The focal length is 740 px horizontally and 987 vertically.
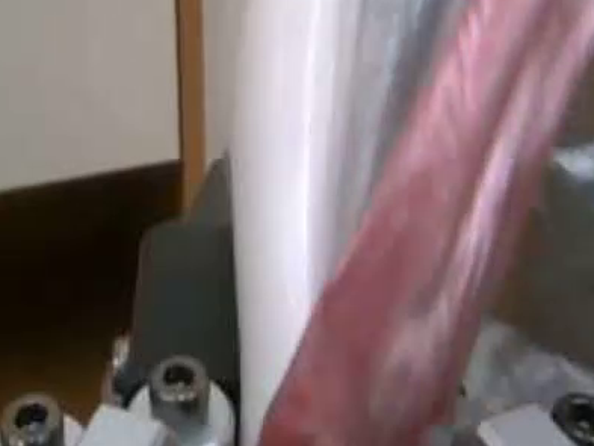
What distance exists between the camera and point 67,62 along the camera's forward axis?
1.161 ft

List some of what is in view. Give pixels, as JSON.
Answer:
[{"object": "red band", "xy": [433, 259]}]

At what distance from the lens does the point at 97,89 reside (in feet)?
1.196

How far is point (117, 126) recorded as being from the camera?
1.236 feet

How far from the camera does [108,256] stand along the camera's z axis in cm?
71.8

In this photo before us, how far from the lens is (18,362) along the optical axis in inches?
23.93

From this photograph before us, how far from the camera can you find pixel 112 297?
0.677m

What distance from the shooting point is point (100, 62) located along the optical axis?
0.361 m
